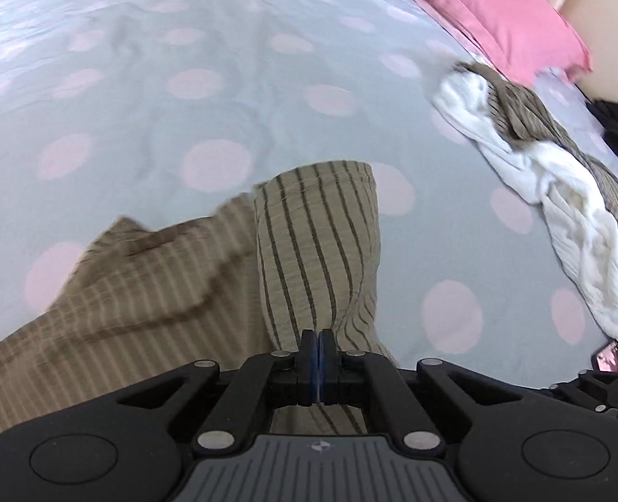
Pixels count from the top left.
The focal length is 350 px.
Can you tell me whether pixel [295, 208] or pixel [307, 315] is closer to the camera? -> pixel [307, 315]
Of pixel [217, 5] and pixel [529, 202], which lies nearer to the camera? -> pixel [529, 202]
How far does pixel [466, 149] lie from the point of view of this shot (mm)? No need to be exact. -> 422
